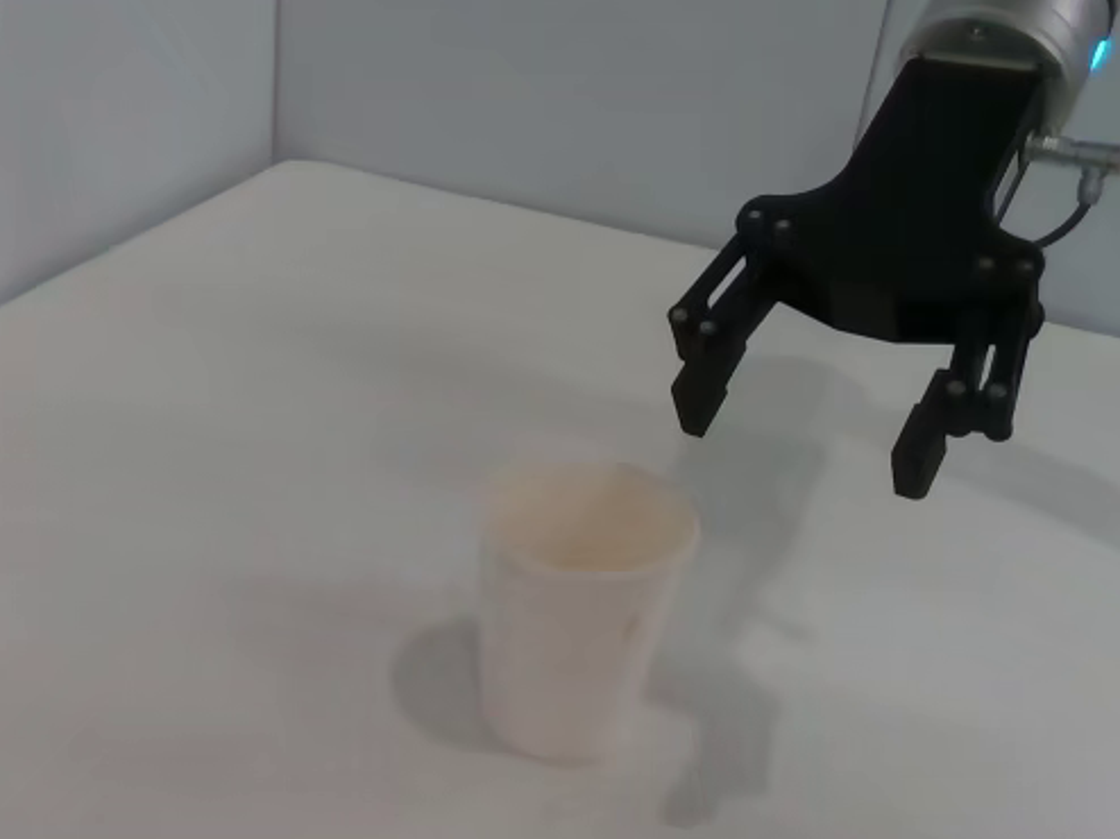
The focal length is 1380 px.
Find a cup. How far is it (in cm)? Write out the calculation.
Location: (588, 604)
Edges: (508, 745), (616, 463)
Size in pixels = √((616 − 508)² + (745 − 463)²) = 302 px
True size ≈ 9.9 cm
Depth = focal length × true size / size in pixels = 1380 × 9.9 / 302 = 45.2 cm
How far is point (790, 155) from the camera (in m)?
0.89
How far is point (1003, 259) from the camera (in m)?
0.42
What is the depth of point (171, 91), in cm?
82.4
